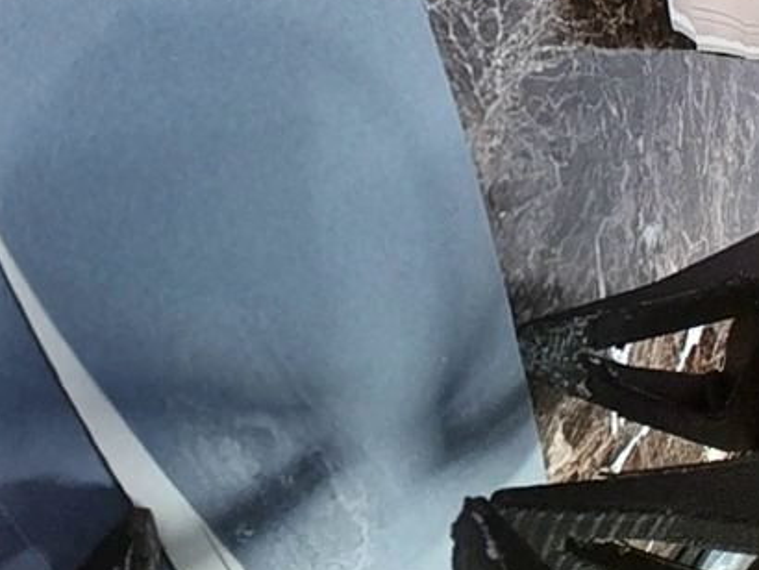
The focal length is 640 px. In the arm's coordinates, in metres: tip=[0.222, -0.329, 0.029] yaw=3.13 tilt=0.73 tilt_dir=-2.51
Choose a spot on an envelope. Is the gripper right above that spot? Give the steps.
Envelope: at (102, 202)
Where the gripper would land: (265, 502)
Offset right in the image ~ -0.026 m
Offset up in the image ~ 0.054 m
Image right, in the arm's axes = (cos(yaw), sin(yaw)) = (cos(3.13), sin(3.13)) = (-1.000, 0.012)
Image up, in the arm's axes = (-sin(yaw), cos(yaw)) = (-0.012, -1.000)
Move = offset right * image right + offset up * image up = -0.026 * (-1.000, 0.012) + 0.054 * (-0.012, -1.000) = (0.025, -0.054) m
Target = tip + move = (0.222, -0.329) + (0.025, -0.054) = (0.247, -0.383) m
Length of the move = sqrt(0.025**2 + (-0.054)**2) = 0.060 m
Lined up (within 0.02 m)? 0.060 >= 0.02, so no
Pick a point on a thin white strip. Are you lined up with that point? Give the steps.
Thin white strip: at (206, 565)
Where the gripper would land: (265, 502)
Offset right in the image ~ -0.012 m
Offset up in the image ~ -0.010 m
Image right, in the arm's axes = (cos(yaw), sin(yaw)) = (cos(3.13), sin(3.13)) = (-1.000, 0.012)
Image up, in the arm's axes = (-sin(yaw), cos(yaw)) = (-0.012, -1.000)
Move = offset right * image right + offset up * image up = -0.012 * (-1.000, 0.012) + (-0.010) * (-0.012, -1.000) = (0.012, 0.010) m
Target = tip + move = (0.222, -0.329) + (0.012, 0.010) = (0.234, -0.319) m
Length of the move = sqrt(0.012**2 + 0.010**2) = 0.016 m
Lined up (within 0.02 m)? 0.016 < 0.02, so yes
